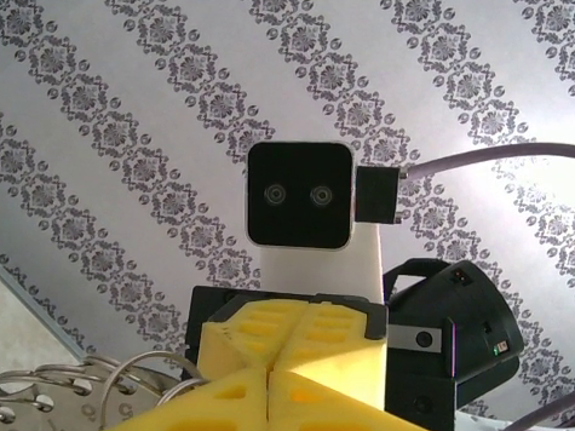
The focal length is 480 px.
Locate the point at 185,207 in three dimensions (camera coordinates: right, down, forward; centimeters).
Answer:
(-13.9, -1.1, 64.7)

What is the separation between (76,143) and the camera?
0.619m

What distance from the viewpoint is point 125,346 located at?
2.254 feet

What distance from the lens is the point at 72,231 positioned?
64.5 centimetres

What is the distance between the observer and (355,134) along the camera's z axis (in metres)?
0.637

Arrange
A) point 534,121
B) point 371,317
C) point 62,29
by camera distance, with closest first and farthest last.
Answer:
point 371,317, point 62,29, point 534,121

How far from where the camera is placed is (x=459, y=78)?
62.7 centimetres

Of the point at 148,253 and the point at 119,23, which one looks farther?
the point at 148,253

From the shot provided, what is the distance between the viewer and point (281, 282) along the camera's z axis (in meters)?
0.196

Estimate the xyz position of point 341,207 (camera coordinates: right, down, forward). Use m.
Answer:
(0.021, -0.003, 0.183)

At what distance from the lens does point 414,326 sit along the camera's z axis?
0.596 feet

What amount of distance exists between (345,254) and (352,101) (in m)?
0.469

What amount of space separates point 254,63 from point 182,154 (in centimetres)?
15.1

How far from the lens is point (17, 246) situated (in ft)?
2.115

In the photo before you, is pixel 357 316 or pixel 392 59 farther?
pixel 392 59

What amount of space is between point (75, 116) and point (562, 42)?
25.05 inches

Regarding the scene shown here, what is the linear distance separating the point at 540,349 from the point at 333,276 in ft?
2.193

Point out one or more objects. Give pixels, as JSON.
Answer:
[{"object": "keyring", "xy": [68, 391]}]
